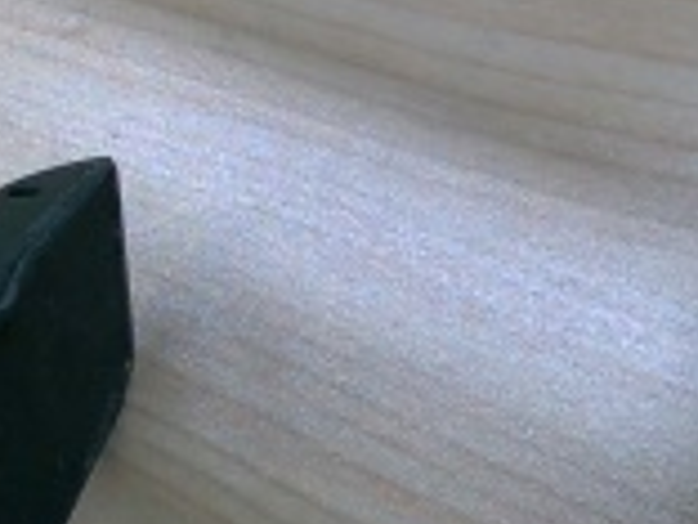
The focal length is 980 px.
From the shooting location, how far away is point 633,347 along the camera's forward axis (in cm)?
10.4

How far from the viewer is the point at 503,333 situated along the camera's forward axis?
0.10 m

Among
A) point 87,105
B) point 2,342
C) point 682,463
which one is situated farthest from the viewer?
point 87,105

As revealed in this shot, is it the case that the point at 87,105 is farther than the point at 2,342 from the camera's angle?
Yes

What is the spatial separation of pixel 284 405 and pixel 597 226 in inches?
1.59

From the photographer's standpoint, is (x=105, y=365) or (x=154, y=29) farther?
(x=154, y=29)

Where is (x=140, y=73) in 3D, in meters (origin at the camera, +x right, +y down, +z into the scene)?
(-0.026, -0.023, 0.121)

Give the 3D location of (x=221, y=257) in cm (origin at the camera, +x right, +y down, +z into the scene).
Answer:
(-1.4, -0.1, 11.0)

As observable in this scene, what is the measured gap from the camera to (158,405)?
104 millimetres

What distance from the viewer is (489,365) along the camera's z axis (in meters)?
0.10

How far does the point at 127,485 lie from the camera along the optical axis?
100 millimetres

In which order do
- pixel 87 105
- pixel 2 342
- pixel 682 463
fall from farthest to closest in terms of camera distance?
pixel 87 105 → pixel 682 463 → pixel 2 342

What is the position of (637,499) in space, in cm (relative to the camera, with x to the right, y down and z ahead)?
(2.9, 2.3, 9.8)

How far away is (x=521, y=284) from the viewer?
0.11 m

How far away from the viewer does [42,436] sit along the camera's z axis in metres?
0.08

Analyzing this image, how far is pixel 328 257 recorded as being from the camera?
0.359 feet

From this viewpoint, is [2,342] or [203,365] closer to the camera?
[2,342]

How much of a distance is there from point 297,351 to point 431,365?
14 mm

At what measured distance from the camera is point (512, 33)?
121 millimetres

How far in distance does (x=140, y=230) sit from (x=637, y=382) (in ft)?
0.19

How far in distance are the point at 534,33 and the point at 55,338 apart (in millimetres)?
72
